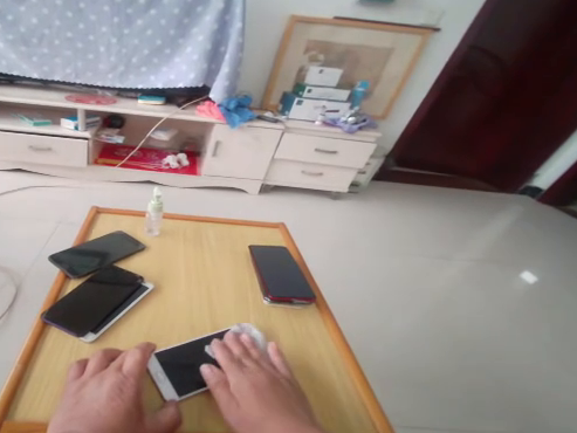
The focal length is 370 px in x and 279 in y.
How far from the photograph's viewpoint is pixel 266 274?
2.111 feet

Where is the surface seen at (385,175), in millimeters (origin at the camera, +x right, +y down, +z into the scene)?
(541, -341, 2547)

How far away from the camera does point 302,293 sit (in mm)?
630

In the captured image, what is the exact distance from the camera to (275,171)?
1976mm

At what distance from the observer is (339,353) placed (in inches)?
22.71

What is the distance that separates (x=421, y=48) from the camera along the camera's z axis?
209.3 centimetres

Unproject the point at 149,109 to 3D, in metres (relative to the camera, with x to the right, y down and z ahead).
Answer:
(-0.617, -0.645, 1.553)

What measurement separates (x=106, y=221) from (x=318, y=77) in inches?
59.87

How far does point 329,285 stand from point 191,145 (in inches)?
49.09

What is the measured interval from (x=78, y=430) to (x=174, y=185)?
168.1 centimetres

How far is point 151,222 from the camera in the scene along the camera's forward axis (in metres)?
0.675

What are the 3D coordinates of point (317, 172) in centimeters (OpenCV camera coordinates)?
(12.5, -30.9, 206.7)

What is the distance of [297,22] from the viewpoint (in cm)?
185.1

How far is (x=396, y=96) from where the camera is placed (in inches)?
89.30

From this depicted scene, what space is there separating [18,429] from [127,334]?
6.73 inches

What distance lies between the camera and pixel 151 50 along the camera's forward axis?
1.495 metres

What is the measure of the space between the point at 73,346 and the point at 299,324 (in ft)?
1.062
